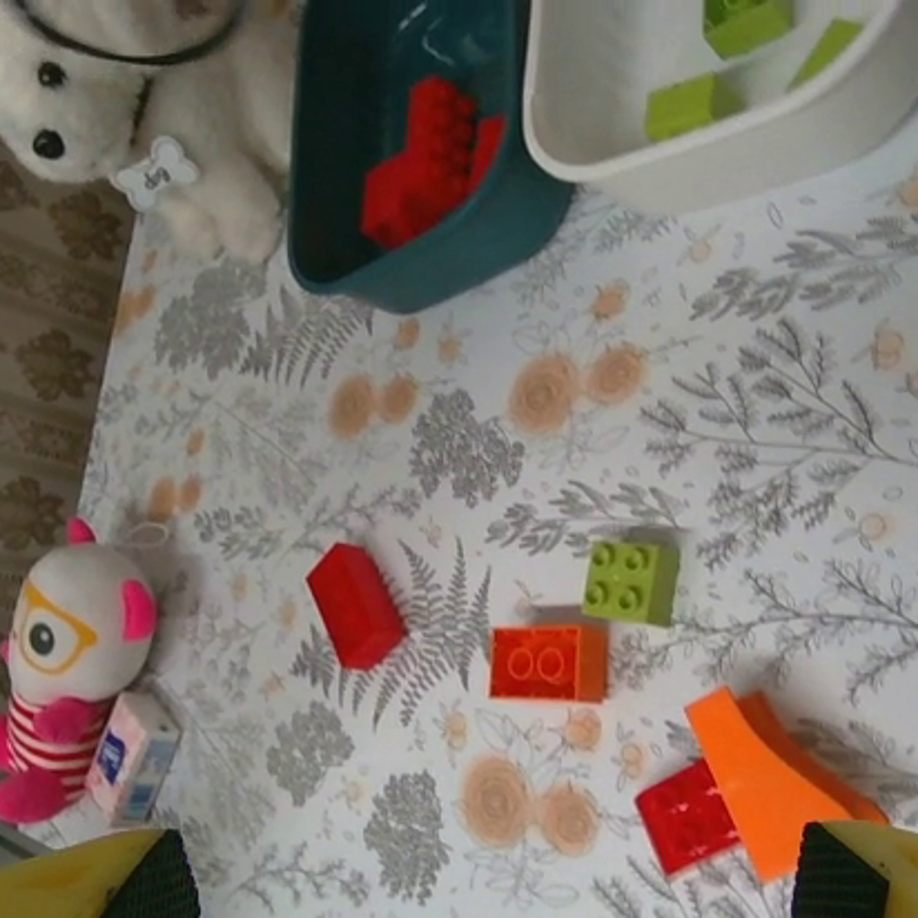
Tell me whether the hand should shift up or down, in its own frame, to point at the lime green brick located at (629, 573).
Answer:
down
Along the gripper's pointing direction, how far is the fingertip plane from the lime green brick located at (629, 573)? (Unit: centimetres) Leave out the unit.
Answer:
24.3
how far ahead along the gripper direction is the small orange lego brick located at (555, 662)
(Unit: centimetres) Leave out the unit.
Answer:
24.2
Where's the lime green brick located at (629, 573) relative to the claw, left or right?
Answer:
right
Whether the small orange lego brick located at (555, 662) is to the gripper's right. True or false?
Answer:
True.
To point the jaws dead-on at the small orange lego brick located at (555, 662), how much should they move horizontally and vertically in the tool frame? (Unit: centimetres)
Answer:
right by 3.0 and down by 13.4
